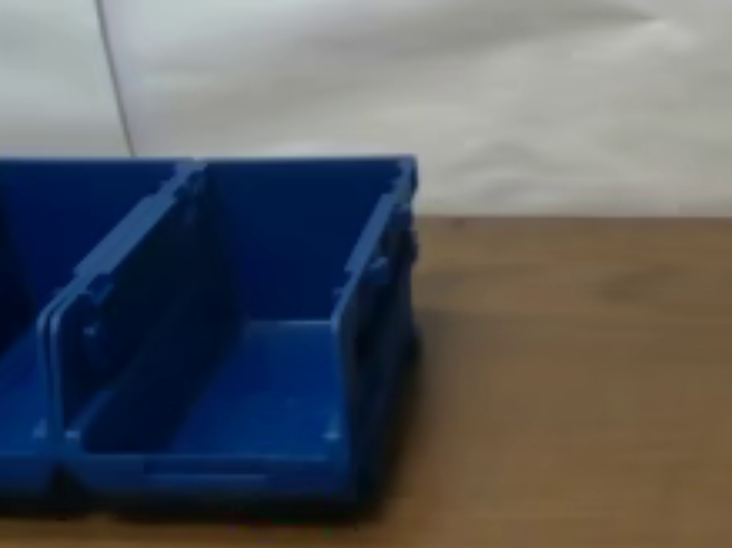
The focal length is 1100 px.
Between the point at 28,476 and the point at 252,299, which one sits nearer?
the point at 28,476

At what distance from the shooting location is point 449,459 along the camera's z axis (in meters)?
0.41

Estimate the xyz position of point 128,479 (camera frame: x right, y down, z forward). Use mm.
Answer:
(-77, 69, 378)

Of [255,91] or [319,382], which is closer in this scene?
[319,382]

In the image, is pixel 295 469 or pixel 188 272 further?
pixel 188 272

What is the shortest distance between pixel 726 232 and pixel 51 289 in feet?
1.10

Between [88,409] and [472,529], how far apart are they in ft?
0.45

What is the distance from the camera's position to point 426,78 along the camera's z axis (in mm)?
581

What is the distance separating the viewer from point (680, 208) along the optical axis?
581mm

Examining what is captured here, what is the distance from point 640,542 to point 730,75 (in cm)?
28.4

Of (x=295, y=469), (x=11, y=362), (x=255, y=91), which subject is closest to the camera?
(x=295, y=469)

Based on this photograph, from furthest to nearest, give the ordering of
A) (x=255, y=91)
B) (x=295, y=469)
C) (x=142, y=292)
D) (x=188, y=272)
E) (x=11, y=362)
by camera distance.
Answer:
(x=255, y=91), (x=11, y=362), (x=188, y=272), (x=142, y=292), (x=295, y=469)

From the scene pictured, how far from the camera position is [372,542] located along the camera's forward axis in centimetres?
37.4

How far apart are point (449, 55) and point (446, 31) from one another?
12mm

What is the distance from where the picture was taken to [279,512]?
39.5 cm

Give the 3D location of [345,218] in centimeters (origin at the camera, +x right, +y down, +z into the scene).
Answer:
(-0.7, -2.3, 48.5)

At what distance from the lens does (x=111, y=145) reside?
0.64 m

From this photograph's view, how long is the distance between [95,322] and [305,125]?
24.4 centimetres

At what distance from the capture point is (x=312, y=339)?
0.50 m

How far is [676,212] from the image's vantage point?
1.913ft

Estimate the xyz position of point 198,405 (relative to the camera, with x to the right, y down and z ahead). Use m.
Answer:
(-0.066, 0.055, 0.462)

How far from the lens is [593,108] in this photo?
1.860 feet

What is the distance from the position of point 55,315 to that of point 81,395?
2.9cm
